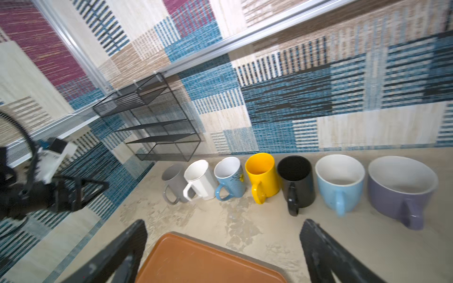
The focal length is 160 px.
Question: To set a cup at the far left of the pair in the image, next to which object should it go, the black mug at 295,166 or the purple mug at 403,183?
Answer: the black mug

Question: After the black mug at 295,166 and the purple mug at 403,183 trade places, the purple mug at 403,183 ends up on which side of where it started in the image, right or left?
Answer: left

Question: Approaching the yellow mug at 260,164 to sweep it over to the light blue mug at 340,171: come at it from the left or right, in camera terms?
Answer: left

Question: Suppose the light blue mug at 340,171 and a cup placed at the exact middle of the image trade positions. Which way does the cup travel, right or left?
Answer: right

